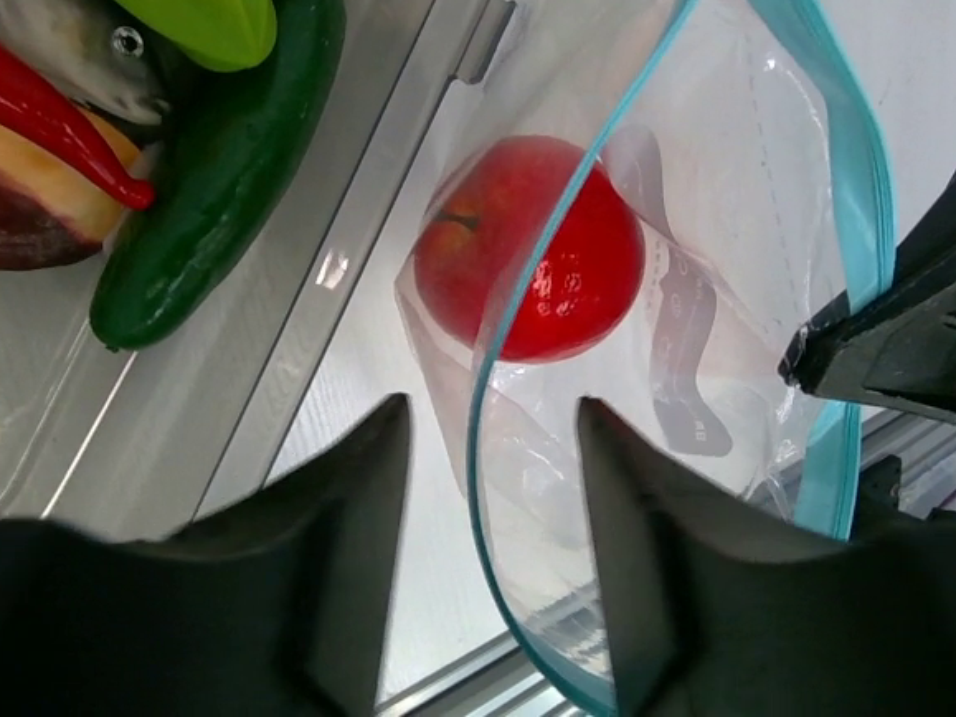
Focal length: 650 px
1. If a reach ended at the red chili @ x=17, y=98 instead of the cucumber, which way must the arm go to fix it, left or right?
Right.
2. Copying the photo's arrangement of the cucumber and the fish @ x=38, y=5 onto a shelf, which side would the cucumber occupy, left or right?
Right.
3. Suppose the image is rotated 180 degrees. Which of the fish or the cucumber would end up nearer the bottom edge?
The fish.
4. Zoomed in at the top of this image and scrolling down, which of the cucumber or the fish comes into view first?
The fish.
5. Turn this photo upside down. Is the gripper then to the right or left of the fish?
Left.
